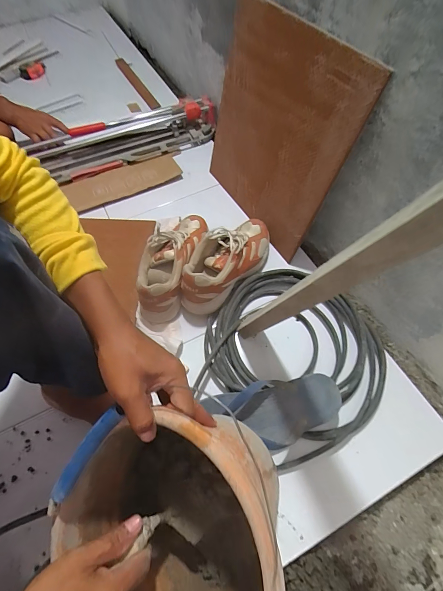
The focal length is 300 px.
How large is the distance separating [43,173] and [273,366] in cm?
49.0

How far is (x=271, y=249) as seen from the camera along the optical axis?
29.63 inches

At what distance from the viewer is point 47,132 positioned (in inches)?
35.52

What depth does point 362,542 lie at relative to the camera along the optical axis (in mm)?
497

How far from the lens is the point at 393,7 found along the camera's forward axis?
0.37 meters

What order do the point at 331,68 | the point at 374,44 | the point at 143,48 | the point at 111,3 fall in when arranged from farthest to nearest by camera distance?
1. the point at 111,3
2. the point at 143,48
3. the point at 331,68
4. the point at 374,44

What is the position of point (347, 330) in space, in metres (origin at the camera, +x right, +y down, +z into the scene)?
(0.272, 0.076, 0.646)

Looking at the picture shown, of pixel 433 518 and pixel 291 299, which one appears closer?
pixel 291 299

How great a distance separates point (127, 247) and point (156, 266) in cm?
17.3

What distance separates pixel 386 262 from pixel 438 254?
1.055 feet

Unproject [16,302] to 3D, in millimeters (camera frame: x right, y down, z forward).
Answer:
(-165, 6, 241)

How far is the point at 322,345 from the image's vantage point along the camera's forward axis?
1.994 ft

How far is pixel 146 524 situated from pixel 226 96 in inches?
33.91

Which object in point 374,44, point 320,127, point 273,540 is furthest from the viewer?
point 320,127

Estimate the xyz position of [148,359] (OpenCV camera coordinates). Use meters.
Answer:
(-0.075, 0.065, 0.307)

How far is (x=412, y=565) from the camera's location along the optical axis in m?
0.48

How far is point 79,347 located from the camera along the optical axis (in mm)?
308

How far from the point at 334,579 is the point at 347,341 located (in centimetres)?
39.3

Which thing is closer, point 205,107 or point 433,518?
point 433,518

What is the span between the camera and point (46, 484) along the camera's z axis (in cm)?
52.8

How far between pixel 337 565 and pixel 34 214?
0.67m

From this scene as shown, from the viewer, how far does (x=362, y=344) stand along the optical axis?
1.919 ft

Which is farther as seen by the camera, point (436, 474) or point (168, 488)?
point (436, 474)
